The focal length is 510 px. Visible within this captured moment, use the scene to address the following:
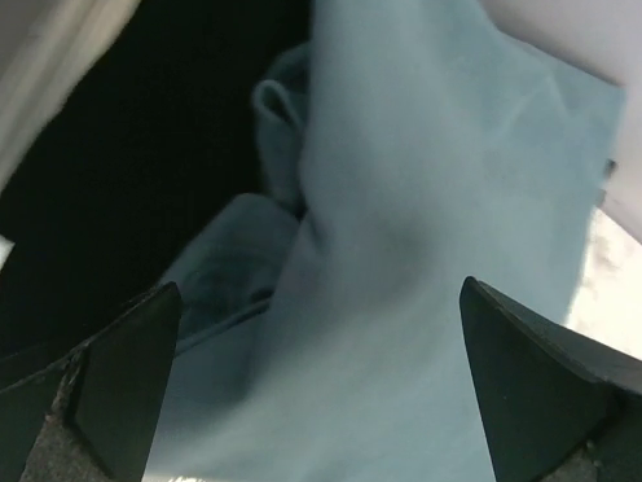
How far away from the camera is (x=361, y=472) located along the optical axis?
0.689 ft

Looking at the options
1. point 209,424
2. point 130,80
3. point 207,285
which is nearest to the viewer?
point 209,424

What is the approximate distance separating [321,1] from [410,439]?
0.17 m

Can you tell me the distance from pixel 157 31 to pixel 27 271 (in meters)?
0.11

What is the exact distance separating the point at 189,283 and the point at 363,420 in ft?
0.27

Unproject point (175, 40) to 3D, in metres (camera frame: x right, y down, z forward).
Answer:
(-0.061, -0.084, 0.212)

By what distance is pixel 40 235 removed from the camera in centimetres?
19.6

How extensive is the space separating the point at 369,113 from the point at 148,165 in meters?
0.10

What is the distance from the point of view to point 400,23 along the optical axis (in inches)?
7.14

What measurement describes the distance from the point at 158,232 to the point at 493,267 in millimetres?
138

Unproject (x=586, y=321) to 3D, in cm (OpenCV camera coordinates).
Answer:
(19.5, 5.9, 36.9)

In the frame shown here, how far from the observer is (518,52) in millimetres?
229

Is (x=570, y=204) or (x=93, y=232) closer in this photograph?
(x=93, y=232)

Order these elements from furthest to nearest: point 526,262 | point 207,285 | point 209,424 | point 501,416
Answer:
point 526,262, point 207,285, point 209,424, point 501,416

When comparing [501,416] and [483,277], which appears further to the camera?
[483,277]

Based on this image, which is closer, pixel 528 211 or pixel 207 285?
pixel 207 285

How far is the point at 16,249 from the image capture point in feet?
0.63

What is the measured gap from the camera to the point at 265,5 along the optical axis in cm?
21.5

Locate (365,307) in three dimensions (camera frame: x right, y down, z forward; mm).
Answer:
(15, 22, 167)

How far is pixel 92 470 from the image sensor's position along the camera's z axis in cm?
9.4

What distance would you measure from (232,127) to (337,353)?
10.3 cm

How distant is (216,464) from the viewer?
16.8 centimetres

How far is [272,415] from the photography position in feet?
0.54
